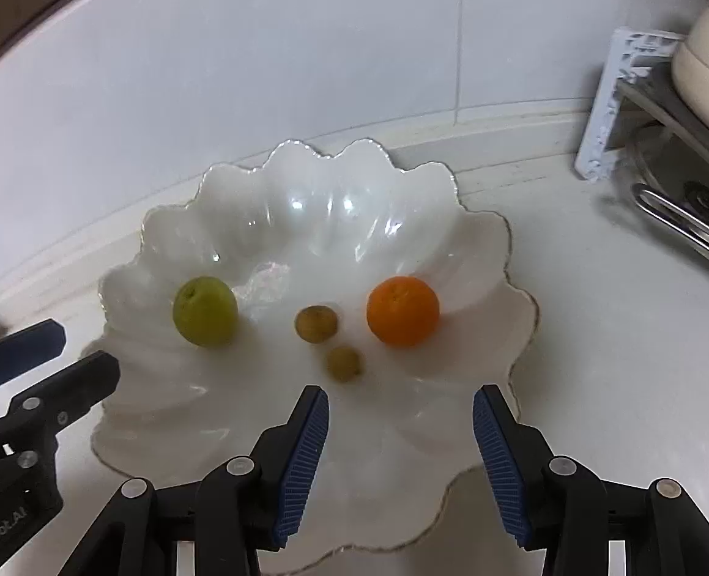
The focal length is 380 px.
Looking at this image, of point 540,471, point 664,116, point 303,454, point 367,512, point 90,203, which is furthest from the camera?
point 90,203

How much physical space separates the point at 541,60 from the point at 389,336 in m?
0.277

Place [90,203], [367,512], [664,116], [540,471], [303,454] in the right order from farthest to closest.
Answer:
1. [90,203]
2. [664,116]
3. [367,512]
4. [303,454]
5. [540,471]

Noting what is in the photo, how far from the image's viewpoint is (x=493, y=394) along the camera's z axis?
0.334 feet

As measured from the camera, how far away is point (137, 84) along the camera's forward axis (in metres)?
0.215

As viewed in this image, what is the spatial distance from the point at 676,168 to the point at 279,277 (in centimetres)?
41.0

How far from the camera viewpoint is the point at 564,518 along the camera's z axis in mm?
54

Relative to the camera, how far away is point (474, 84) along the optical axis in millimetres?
281

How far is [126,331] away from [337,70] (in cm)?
24.7

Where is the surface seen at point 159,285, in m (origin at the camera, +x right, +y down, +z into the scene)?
(-0.152, -0.002, 0.266)

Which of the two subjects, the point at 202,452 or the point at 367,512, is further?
the point at 202,452

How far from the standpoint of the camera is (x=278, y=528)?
6.6 cm

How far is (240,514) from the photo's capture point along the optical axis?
6.3cm

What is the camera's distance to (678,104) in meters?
0.176

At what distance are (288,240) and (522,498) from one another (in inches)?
10.41

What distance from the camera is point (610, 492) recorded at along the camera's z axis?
0.061m

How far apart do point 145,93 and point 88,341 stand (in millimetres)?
230

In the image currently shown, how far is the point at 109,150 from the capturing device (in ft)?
0.811

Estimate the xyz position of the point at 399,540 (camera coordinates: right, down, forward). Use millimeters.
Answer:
(16, 104, 129)

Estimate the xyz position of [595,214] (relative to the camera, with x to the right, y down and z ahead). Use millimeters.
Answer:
(221, -69, 293)

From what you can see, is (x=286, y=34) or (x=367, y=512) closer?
(x=367, y=512)

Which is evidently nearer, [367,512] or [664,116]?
[367,512]

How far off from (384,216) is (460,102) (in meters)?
0.133
